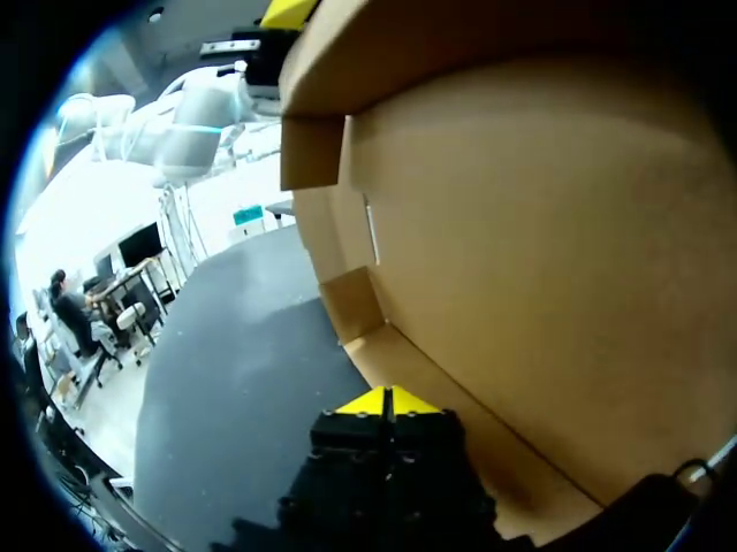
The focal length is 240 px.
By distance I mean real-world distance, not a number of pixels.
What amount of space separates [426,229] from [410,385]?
0.082 metres

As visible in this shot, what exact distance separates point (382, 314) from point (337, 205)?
83 millimetres

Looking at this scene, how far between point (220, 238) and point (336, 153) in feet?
9.572

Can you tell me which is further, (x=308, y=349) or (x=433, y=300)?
(x=308, y=349)

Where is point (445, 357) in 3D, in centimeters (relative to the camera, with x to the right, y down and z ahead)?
(3.1, 3.2, 12.1)

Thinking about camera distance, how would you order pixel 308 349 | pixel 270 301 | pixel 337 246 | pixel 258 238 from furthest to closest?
pixel 258 238 → pixel 270 301 → pixel 337 246 → pixel 308 349

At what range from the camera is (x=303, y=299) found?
0.750ft

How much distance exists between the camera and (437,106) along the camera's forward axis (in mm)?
61

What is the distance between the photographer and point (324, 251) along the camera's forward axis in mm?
191

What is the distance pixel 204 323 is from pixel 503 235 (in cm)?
27.3

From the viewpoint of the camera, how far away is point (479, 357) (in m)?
0.096

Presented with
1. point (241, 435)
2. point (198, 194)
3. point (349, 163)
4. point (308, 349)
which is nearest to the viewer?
point (241, 435)

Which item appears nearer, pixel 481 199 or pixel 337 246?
pixel 481 199

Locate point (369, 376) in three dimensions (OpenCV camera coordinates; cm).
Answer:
(-0.9, 4.7, 13.4)

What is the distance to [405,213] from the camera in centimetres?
10.2

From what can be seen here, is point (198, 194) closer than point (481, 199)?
No

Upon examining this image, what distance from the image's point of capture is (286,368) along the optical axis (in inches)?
5.75

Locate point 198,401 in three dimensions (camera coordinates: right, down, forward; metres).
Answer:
(-0.128, 0.073, 0.116)

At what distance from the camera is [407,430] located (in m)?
0.071

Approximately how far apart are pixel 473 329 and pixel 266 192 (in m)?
2.962

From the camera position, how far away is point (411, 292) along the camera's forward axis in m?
0.125

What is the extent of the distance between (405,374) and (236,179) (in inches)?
115.27

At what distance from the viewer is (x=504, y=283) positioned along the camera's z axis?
0.071 meters
